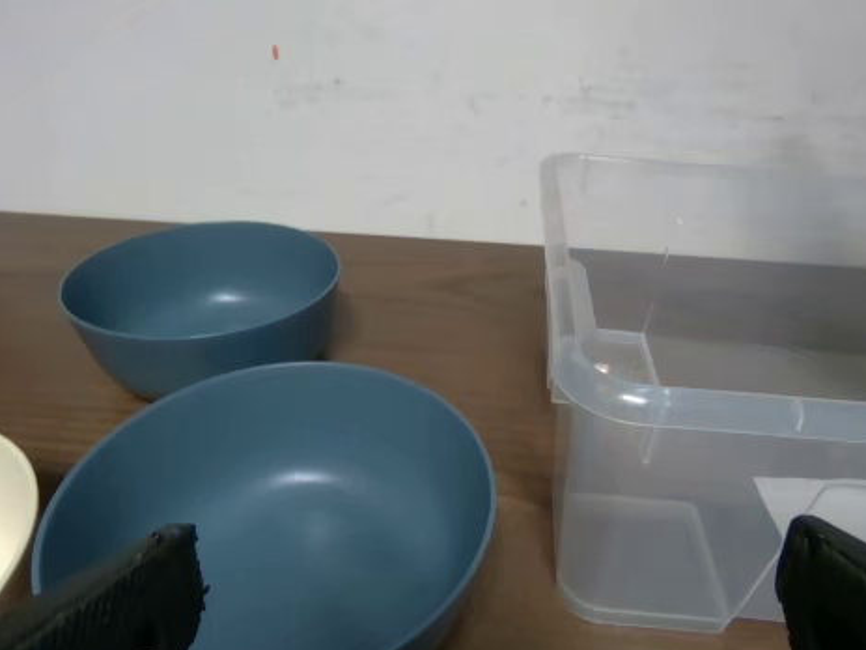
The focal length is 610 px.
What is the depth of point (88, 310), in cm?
37.9
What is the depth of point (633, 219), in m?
0.415
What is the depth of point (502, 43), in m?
0.514
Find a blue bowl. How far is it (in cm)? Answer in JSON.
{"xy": [198, 301], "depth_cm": 46.1}
